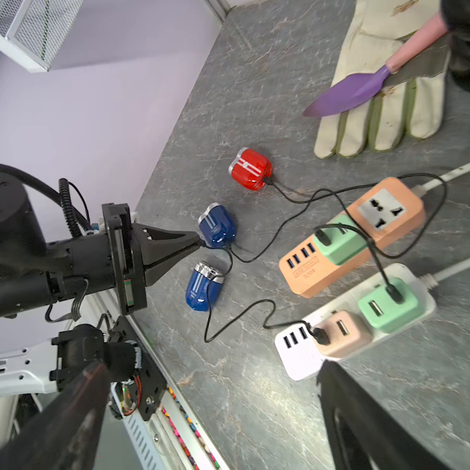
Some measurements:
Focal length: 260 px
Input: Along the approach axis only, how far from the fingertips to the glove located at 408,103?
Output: 11.2 in.
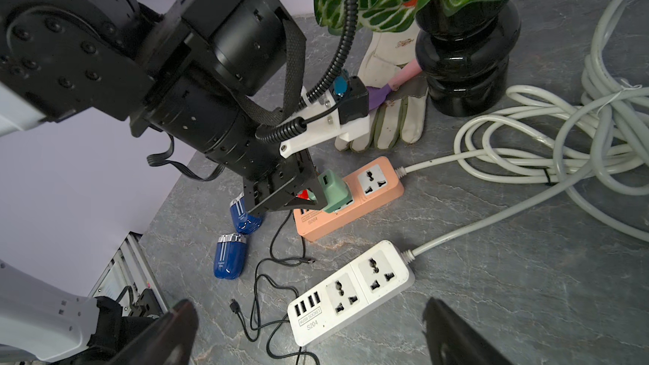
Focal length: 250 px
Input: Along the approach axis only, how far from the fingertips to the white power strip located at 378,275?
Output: 5.8 in.
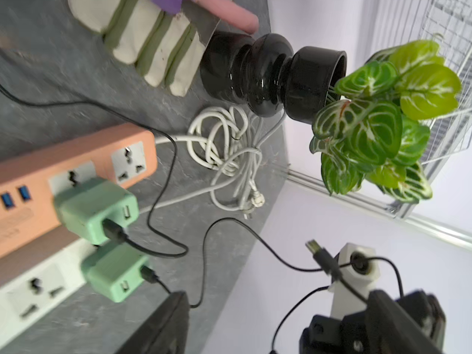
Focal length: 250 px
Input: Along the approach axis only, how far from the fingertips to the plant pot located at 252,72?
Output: 10.2 in.
